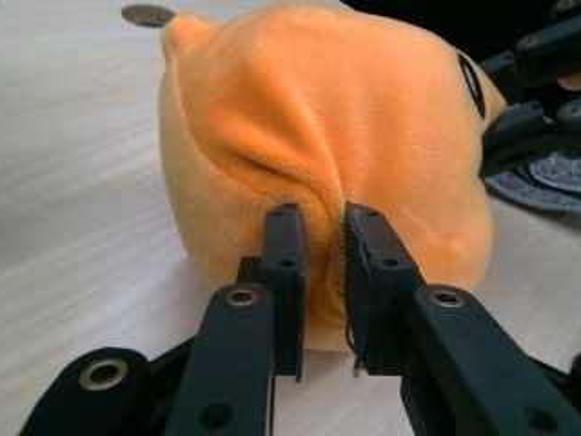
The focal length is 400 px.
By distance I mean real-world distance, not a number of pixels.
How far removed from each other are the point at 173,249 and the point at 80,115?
12.3 centimetres

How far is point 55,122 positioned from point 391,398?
0.811ft

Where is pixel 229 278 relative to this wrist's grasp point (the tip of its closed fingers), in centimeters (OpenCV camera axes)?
(-2.8, 1.1, 0.7)

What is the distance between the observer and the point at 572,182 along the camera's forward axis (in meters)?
0.288

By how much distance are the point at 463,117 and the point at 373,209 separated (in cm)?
4.2

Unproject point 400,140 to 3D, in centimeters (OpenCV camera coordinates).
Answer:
(2.9, -2.0, 10.4)

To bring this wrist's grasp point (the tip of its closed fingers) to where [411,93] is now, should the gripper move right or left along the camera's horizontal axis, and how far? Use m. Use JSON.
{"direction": "right", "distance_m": 0.023}

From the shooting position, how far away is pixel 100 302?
176 mm

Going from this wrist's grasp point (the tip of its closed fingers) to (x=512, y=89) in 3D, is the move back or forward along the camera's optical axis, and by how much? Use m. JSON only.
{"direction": "forward", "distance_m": 0.058}

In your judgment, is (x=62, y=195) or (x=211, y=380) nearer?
(x=211, y=380)

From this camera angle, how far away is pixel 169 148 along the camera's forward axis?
12.3cm

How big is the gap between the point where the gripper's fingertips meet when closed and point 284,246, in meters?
0.032

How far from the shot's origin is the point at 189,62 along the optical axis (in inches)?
4.81

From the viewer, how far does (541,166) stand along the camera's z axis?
0.305 metres

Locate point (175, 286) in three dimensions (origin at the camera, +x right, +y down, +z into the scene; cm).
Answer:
(-5.5, 3.3, 18.9)

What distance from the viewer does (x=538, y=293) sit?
24.0 cm

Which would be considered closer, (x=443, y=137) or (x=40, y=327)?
(x=443, y=137)

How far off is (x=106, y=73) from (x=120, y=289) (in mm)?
186

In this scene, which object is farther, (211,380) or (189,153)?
(189,153)

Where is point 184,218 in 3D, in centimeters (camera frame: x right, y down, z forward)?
(-3.3, 0.0, 12.4)

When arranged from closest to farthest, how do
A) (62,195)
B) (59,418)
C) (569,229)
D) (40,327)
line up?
(59,418) < (40,327) < (62,195) < (569,229)

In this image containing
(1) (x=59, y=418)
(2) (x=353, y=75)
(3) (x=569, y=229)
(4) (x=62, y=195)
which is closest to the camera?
(1) (x=59, y=418)

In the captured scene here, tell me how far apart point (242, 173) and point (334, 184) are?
0.026m

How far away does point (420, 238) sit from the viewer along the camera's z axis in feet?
0.363

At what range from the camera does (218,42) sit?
0.118 m

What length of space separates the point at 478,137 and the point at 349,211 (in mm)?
54

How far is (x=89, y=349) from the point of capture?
16.2cm
